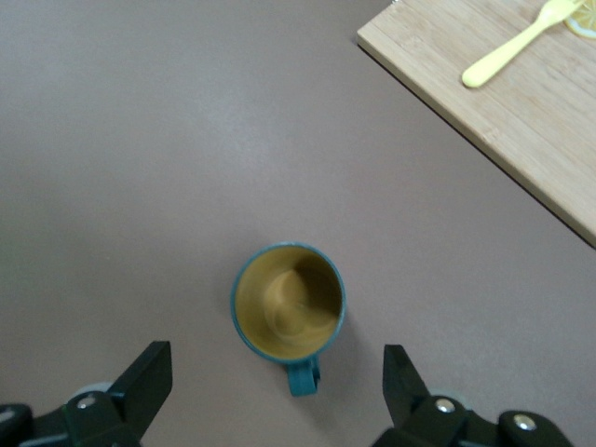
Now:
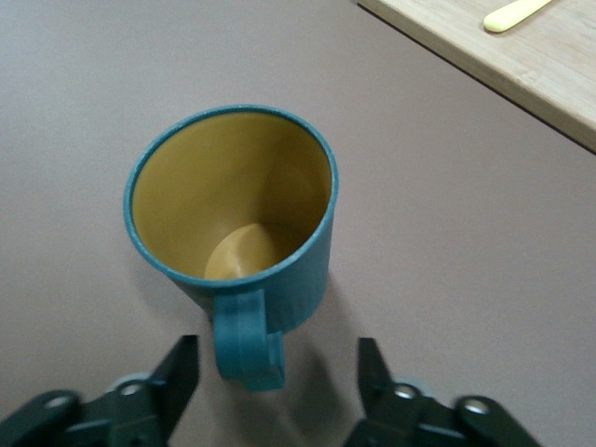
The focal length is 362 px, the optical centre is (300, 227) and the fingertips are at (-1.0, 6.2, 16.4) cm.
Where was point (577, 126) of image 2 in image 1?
[524, 179]
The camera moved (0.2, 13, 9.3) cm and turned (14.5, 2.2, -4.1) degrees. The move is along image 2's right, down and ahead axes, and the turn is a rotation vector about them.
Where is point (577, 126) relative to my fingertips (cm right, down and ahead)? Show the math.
In image 1: (524, 179)
Lens distortion: small
Corrected for the turn = (524, 179) rotated by (-14.5, -2.2, 4.1) degrees = (506, 287)
Parallax in y = 287 − 126 = 161 px
Pixels from centre = 287 − 227 = 60 px
Depth = (focal length × move down − pixels from centre × move ahead) / parallax = (362 × 13 − 60 × 9.3) / 161 = (4706 − 558) / 161 = 4148 / 161 = 25.8 cm
Right of the camera ≈ 20.0 cm
Down from the camera ≈ -7.3 cm
Offset = (right, down, depth) − fingertips = (20.0, -7.3, 25.8) − (-1.0, 6.2, 16.4) = (21.0, -13.5, 9.4) cm
Is that point where the fingertips would close? no
